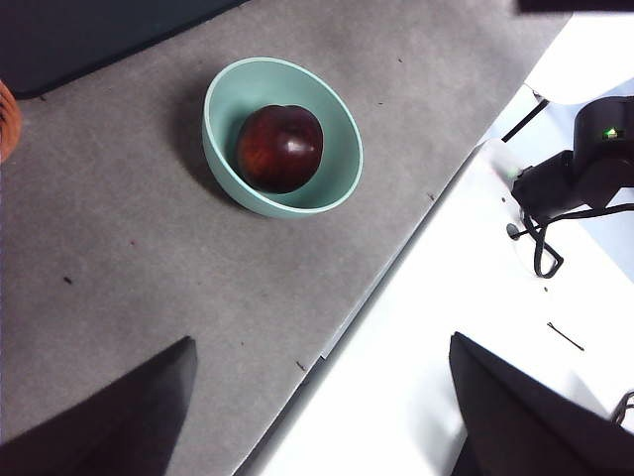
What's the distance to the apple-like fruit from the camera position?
305 mm
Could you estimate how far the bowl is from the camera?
337 mm
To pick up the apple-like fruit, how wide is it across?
61 mm
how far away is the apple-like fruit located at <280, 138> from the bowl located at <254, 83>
62 mm
